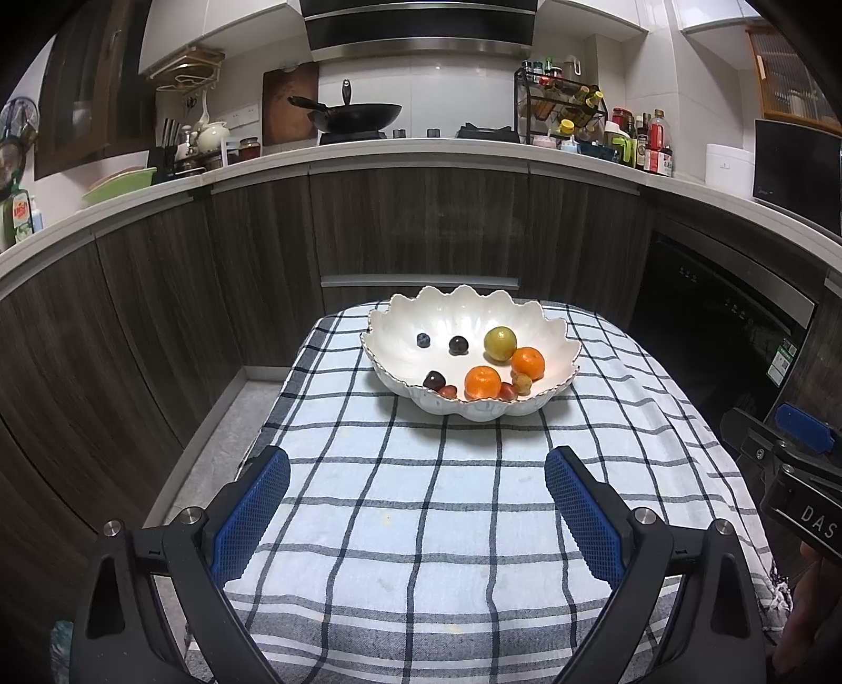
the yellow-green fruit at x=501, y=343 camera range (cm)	43.6
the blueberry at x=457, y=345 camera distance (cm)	46.5
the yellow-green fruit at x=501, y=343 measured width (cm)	4.8
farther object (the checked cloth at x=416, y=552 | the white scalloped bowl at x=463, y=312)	white scalloped bowl
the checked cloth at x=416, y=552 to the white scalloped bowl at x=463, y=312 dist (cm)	38.7
